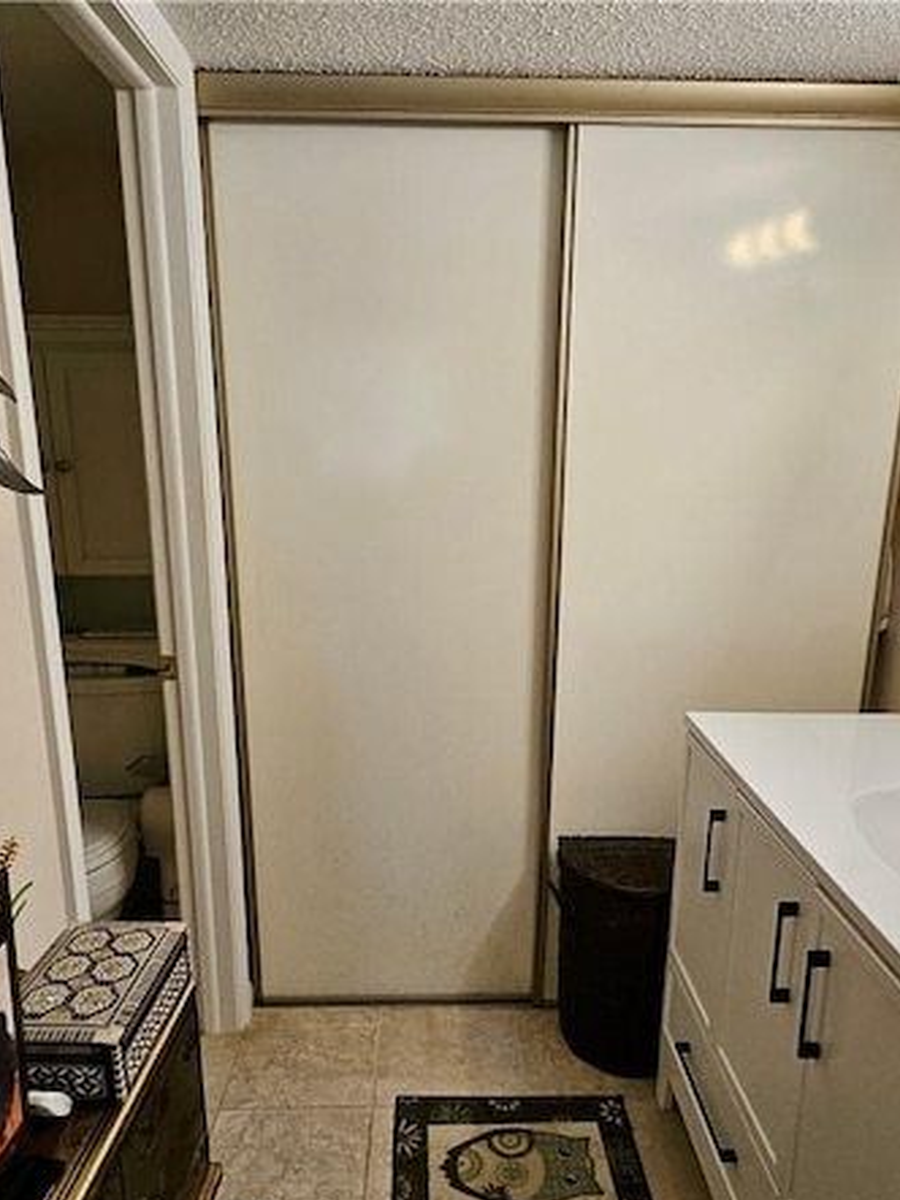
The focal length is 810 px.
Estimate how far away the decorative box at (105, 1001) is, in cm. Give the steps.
Endpoints: (105, 921), (105, 1104)
Physical size: about 18.5 cm
Size in pixels = 1104 - 921 = 183 px
Distance = focal length * physical size / size in pixels = 810 * 18.5 / 183 = 81.9 cm
